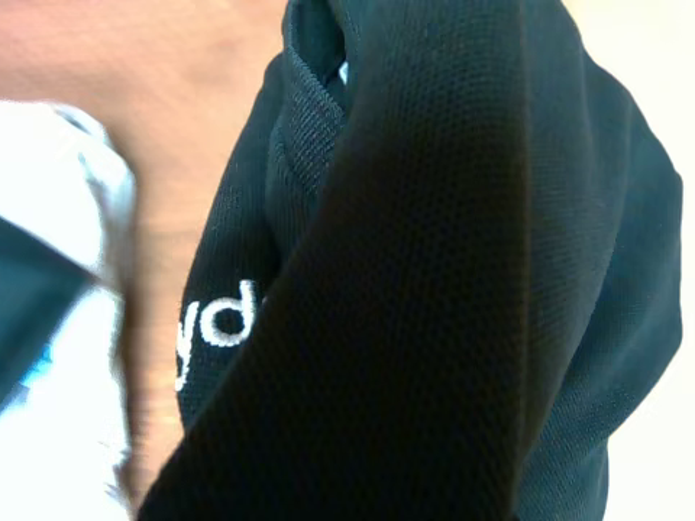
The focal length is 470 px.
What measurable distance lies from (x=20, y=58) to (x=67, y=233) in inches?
6.72

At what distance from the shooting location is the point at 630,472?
239 millimetres

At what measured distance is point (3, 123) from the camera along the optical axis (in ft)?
0.816

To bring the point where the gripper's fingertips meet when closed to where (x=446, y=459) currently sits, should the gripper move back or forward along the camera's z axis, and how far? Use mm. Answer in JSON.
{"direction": "back", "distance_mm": 45}

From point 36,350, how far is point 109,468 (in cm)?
8.1

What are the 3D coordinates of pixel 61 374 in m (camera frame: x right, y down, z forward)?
(-0.145, 0.058, 0.250)

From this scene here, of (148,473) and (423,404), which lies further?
(148,473)

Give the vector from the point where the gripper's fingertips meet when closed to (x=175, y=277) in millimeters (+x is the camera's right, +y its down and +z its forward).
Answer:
(-112, -24, 204)

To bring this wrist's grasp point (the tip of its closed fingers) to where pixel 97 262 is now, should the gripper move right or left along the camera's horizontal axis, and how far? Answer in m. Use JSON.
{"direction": "left", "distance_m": 0.136}

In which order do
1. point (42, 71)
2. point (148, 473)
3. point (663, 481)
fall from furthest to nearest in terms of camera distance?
point (42, 71), point (148, 473), point (663, 481)

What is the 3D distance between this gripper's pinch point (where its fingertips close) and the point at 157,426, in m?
0.244

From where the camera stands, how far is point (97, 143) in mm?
270

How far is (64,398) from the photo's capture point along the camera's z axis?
253 mm

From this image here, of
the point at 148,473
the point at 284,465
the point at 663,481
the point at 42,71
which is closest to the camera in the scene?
the point at 284,465

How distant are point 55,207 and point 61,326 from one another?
59 mm

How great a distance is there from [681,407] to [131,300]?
12.77 inches

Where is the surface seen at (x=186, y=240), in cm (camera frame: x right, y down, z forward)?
(-9.9, -1.2, 29.9)

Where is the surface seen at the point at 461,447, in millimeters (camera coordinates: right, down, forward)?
(12, 20, 50)

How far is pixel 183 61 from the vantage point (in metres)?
0.306

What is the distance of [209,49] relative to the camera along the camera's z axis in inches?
11.93

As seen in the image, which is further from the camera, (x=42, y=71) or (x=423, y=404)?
(x=42, y=71)

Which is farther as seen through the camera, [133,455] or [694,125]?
[133,455]

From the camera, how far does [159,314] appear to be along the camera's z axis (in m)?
0.300

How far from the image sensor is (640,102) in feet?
0.815

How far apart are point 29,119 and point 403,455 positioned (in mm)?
276

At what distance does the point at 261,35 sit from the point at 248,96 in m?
0.039

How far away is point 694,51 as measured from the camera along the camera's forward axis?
0.798 feet
